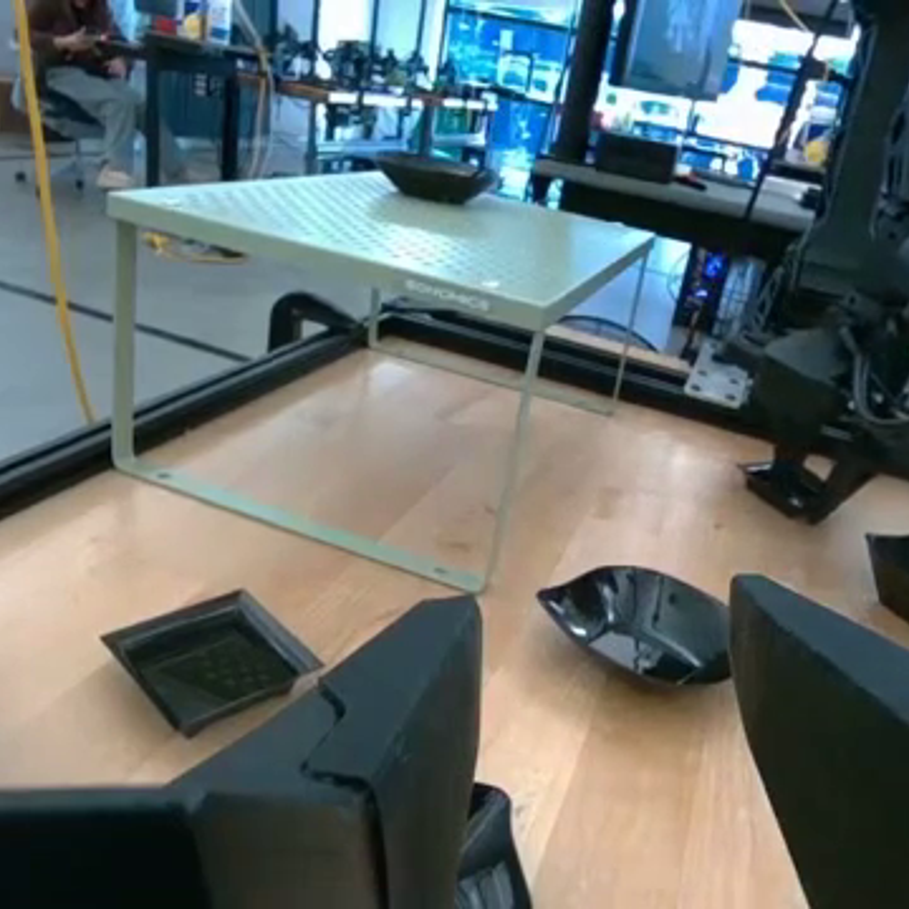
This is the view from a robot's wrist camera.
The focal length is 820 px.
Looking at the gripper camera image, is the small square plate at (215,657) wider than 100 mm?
no
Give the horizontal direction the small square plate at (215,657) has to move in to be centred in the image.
right
